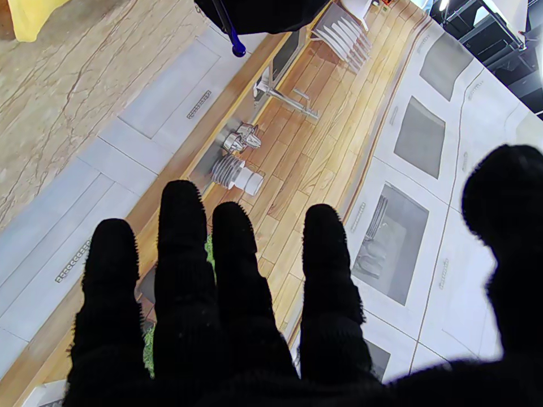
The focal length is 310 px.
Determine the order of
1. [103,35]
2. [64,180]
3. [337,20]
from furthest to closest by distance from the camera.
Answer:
[337,20] > [64,180] > [103,35]

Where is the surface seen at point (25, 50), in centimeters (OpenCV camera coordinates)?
(-20.1, -12.5, 23.3)

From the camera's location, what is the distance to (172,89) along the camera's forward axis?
57.9cm

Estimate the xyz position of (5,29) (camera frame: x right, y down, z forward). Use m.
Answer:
(-0.192, -0.126, 0.205)

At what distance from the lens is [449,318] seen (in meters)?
0.61

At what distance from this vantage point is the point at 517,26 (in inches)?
67.81

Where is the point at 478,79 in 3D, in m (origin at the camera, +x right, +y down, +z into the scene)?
(0.611, -0.367, 0.959)

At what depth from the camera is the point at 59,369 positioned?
0.40 m

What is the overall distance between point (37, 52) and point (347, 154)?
0.55m

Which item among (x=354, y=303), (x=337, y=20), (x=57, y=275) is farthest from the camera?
(x=337, y=20)

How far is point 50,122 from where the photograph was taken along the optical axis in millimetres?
333

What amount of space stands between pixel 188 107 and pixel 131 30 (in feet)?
0.72

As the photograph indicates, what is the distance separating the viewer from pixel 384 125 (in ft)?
2.43

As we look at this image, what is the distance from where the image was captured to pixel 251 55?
668 millimetres

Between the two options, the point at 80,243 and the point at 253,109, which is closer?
the point at 80,243

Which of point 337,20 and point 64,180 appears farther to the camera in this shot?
point 337,20

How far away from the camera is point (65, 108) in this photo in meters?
0.34

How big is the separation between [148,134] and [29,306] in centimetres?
32.1

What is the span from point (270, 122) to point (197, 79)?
0.551ft

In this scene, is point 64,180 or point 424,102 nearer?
point 64,180

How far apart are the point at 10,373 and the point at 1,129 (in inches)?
12.59

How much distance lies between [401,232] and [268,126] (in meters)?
0.34

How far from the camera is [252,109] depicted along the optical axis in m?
0.62
